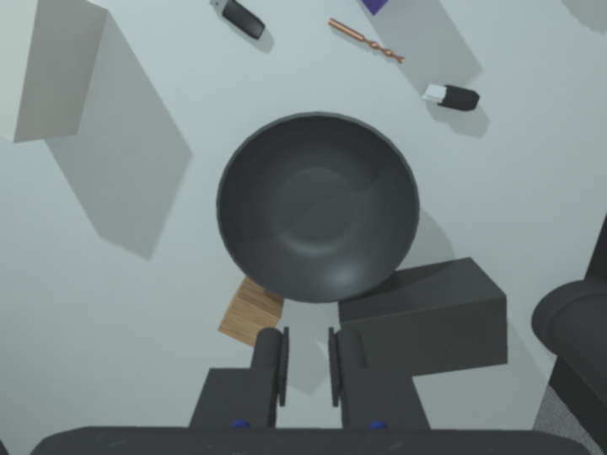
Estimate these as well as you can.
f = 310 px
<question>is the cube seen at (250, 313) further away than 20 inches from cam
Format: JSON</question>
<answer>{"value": false}</answer>
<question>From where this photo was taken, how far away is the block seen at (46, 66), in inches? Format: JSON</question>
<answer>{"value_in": 8.9}</answer>
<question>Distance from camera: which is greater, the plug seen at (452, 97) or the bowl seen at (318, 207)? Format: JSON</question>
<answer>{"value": "bowl"}</answer>
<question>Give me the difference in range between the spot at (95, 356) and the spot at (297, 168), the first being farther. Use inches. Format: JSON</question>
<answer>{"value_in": 4.3}</answer>
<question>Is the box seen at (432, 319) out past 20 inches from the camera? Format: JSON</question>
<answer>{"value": false}</answer>
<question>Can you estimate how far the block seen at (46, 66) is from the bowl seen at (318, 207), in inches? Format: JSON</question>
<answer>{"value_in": 9.3}</answer>
